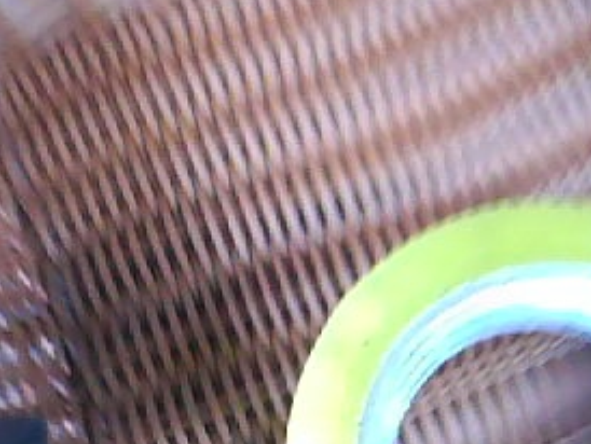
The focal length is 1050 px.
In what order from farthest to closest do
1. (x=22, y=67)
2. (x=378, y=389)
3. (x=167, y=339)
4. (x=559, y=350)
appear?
(x=22, y=67), (x=167, y=339), (x=559, y=350), (x=378, y=389)

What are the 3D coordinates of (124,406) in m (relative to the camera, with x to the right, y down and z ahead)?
(-0.045, 0.048, 0.285)

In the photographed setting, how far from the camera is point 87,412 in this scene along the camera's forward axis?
0.286 m

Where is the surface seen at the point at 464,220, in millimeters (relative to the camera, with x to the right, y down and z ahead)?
(38, 0, 233)

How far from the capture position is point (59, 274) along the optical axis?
297 mm

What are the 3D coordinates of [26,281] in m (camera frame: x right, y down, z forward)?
(-0.072, 0.016, 0.295)

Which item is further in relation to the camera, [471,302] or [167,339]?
[167,339]

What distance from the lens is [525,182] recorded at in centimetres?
27.9

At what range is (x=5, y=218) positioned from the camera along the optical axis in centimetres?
30.0

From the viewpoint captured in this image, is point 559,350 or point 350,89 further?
point 350,89

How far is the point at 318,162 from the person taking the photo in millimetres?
290

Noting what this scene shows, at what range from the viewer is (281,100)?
0.972 ft

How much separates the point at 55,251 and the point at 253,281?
56 mm

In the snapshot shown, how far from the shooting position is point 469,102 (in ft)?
0.938

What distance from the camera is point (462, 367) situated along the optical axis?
27.1 centimetres

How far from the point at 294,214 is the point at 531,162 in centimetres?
6.6

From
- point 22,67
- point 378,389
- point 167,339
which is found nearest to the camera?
point 378,389

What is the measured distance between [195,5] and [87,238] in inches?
2.92

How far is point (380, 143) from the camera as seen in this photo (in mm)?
288

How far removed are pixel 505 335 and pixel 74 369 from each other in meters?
0.115

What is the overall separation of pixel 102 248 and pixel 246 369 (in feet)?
0.172

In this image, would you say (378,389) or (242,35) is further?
(242,35)
